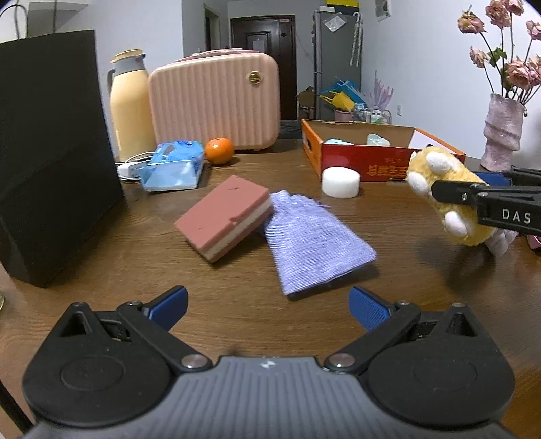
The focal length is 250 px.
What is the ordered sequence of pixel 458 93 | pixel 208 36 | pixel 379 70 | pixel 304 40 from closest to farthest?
1. pixel 458 93
2. pixel 379 70
3. pixel 208 36
4. pixel 304 40

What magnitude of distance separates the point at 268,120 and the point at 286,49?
4507 millimetres

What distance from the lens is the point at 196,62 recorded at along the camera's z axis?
1.507 ft

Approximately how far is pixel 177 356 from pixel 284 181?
406 mm

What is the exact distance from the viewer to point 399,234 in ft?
1.00

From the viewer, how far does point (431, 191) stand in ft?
0.62

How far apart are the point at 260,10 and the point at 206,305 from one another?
5.13 m

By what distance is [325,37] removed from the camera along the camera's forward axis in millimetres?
2330

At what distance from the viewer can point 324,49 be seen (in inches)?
95.22

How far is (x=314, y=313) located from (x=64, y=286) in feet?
0.98

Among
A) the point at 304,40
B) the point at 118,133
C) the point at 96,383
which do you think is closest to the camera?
the point at 96,383

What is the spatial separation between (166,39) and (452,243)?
3.02 metres

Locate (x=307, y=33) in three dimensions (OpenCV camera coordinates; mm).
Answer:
(694, -3546, 3635)

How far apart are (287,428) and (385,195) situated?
16.44 inches

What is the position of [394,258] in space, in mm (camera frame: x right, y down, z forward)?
(145, 39, 266)

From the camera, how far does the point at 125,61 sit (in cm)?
47.7

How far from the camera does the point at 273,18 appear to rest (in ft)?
11.46

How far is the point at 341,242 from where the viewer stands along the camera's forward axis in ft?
0.81

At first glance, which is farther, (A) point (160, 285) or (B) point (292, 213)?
(B) point (292, 213)

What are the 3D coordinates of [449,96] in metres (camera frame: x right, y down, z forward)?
(0.991, -0.710, 0.989)

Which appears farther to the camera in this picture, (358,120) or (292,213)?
(358,120)

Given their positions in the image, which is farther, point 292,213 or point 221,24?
point 221,24

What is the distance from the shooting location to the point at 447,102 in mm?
1026
